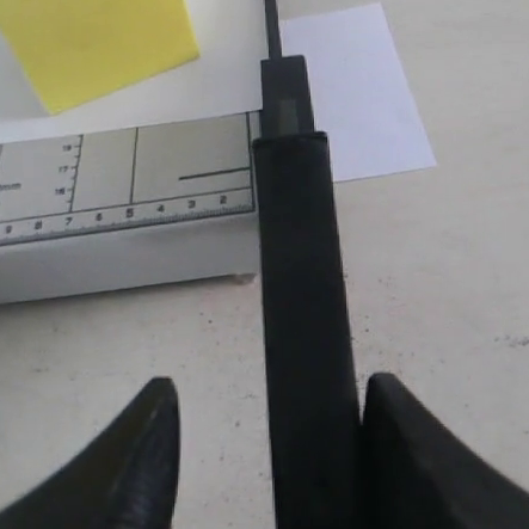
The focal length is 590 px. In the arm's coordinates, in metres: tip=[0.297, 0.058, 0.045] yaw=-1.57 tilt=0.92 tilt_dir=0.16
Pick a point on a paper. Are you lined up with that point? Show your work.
Paper: pixel (82, 50)
Spot straight below the gripper: (267, 419)
Gap right in the image: about -0.065 m
Gap up in the image: about 0.130 m
Image right, in the arm's axes = (cos(yaw), sin(yaw)) = (cos(-1.57), sin(-1.57)) = (0.001, -1.000)
Image up, in the arm's axes = (-sin(yaw), cos(yaw)) = (1.000, 0.001)
Move = gap right * image right + gap up * image up = -0.065 * (0.001, -1.000) + 0.130 * (1.000, 0.001) = (0.130, 0.065) m
Target = tip + move = (0.297, 0.058) + (0.130, 0.065) = (0.427, 0.123) m
Distance to move = sqrt(0.130^2 + 0.065^2) = 0.145 m
Lined up (within 0.02 m)? 0.145 >= 0.02, so no
